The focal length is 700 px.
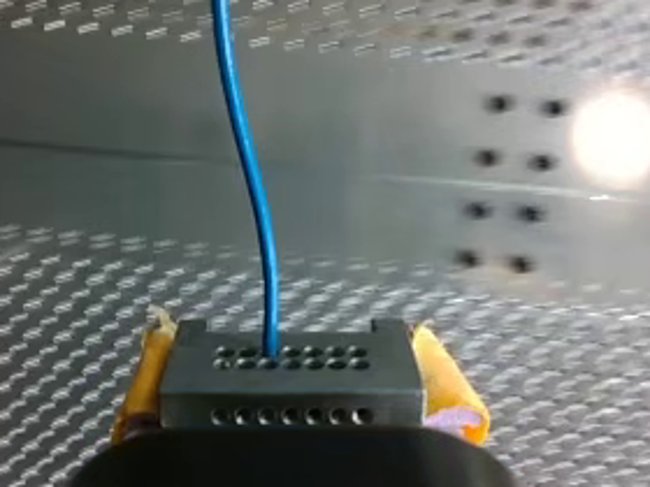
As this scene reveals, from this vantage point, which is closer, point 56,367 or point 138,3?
point 138,3

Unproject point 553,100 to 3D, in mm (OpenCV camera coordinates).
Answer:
(127, -80, 403)

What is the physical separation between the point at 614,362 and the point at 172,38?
327 mm

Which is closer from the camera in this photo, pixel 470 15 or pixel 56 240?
pixel 470 15

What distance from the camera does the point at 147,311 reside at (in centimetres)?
43.8

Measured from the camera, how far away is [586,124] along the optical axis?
0.405m

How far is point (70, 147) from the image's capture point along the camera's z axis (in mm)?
415

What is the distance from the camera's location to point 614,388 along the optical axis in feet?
1.450

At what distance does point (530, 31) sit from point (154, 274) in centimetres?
26.0

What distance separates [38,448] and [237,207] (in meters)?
0.218

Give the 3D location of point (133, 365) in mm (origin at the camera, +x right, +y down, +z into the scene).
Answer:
(-125, 79, 447)

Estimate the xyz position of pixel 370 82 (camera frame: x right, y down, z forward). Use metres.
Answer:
(0.026, -0.092, 0.403)

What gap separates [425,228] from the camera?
421mm

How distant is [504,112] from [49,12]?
0.874 ft

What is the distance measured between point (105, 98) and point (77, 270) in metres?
0.109

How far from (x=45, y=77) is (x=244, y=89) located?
11.9cm

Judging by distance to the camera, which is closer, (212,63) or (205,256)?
(212,63)

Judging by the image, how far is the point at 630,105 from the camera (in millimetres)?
403

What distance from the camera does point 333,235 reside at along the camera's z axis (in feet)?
1.390

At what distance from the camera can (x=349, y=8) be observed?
39.4cm

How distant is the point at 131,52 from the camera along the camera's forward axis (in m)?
0.402
